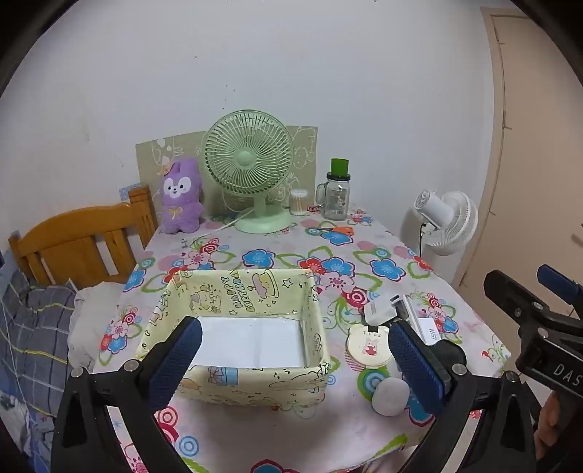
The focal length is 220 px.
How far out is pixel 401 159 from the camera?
2.531 feet

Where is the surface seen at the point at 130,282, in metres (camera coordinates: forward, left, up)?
(0.412, 0.374, -0.064)

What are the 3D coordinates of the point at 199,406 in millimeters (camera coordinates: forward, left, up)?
(217, 119, -193)

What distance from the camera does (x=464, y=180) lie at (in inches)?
35.22

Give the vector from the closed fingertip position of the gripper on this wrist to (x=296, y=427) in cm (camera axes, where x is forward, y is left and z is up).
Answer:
(7.4, -0.4, -16.7)

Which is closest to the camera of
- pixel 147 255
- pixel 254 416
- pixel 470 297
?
pixel 254 416

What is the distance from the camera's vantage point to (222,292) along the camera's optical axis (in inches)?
12.22

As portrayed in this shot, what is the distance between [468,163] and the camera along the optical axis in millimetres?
846

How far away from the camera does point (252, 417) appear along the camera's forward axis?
21.4 centimetres

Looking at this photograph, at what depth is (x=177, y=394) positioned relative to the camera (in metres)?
0.225

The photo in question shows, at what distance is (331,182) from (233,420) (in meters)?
0.620

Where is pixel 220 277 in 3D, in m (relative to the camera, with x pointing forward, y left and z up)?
(0.299, 0.102, -0.031)

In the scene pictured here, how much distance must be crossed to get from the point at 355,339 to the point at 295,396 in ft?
0.459

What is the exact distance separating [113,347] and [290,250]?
1.440ft

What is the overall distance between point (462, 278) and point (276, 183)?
1.372 meters

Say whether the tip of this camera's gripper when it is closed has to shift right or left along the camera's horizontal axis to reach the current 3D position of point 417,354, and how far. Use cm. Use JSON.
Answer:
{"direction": "right", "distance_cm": 5.2}

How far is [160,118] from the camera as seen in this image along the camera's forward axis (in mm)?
505

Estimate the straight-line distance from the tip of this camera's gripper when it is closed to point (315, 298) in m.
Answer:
0.131

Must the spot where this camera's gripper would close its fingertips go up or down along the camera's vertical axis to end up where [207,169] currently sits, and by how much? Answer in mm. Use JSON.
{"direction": "up", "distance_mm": 242}

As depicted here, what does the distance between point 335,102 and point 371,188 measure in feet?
1.180

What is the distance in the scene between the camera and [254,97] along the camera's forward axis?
1.816 feet

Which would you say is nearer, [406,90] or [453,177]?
[406,90]

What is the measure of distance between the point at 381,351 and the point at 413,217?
84.4 cm

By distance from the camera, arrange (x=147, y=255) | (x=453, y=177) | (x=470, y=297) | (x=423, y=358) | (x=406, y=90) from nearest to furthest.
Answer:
(x=423, y=358) → (x=147, y=255) → (x=406, y=90) → (x=453, y=177) → (x=470, y=297)

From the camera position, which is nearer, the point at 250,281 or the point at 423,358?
the point at 423,358

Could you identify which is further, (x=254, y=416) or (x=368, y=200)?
(x=368, y=200)

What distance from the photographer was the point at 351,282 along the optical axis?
43.2 centimetres
